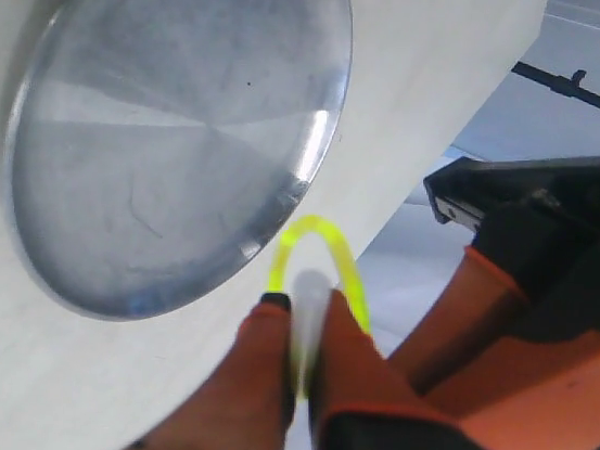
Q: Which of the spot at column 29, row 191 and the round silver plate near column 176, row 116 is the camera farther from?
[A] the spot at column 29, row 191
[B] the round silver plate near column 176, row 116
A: B
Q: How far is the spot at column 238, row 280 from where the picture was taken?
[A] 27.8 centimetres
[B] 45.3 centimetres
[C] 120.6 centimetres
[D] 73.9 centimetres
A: B
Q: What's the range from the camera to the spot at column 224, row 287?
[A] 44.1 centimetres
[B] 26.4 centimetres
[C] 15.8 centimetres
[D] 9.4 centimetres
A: A
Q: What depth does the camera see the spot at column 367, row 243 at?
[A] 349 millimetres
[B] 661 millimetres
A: B
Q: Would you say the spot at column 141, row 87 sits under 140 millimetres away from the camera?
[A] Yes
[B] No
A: B
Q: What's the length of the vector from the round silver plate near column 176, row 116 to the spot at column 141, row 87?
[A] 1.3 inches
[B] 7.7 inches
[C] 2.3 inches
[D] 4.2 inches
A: A
